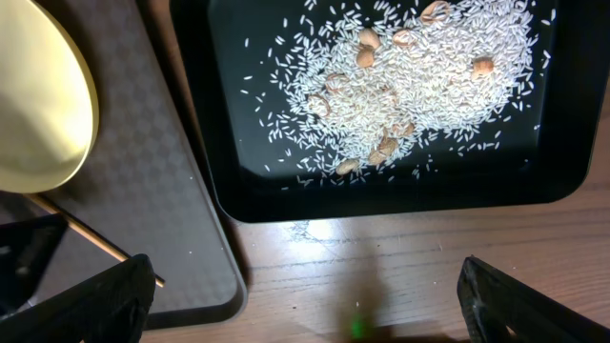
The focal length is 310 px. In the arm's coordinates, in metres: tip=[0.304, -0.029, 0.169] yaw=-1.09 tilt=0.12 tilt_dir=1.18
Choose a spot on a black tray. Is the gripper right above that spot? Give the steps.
Black tray: pixel (528, 172)
Spot straight below the gripper: (319, 141)
Offset right in the picture ≈ 0.173 m
Offset up in the picture ≈ -0.021 m
Picture right, in the arm's axes = (cos(yaw), sin(yaw)) = (cos(-1.09), sin(-1.09)) = (0.462, -0.887)
Picture up, in the arm's axes = (-sin(yaw), cos(yaw)) = (0.887, 0.462)
Move = offset right × picture right + offset up × picture up = 0.173 × (0.462, -0.887) + (-0.021) × (0.887, 0.462) = (0.061, -0.163) m
Goal = tip + move = (0.304, -0.029) + (0.061, -0.163) = (0.365, -0.192) m
Length of the move = √(0.061² + (-0.163)²) = 0.174 m
Lined up (within 0.02 m)? 0.174 ≥ 0.02, so no
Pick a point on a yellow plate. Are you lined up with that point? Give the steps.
Yellow plate: pixel (50, 110)
Spot straight below the gripper: (319, 141)
Offset right in the picture ≈ -0.245 m
Offset up in the picture ≈ 0.024 m
Picture right, in the arm's axes = (cos(yaw), sin(yaw)) = (cos(-1.09), sin(-1.09)) = (0.462, -0.887)
Picture up, in the arm's axes = (-sin(yaw), cos(yaw)) = (0.887, 0.462)
Move = offset right × picture right + offset up × picture up = -0.245 × (0.462, -0.887) + 0.024 × (0.887, 0.462) = (-0.092, 0.228) m
Goal = tip + move = (0.304, -0.029) + (-0.092, 0.228) = (0.212, 0.199) m
Length of the move = √((-0.092)² + 0.228²) = 0.246 m
Lined up (within 0.02 m)? 0.246 ≥ 0.02, so no
